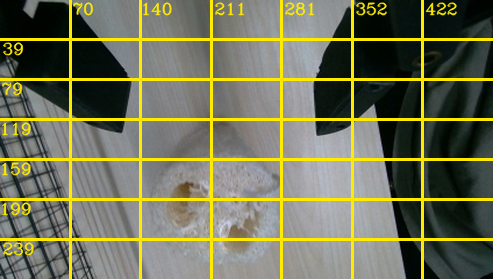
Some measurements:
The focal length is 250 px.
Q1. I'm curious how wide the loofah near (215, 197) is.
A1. 5.9 cm.

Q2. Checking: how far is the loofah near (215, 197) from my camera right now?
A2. 11.0 cm.

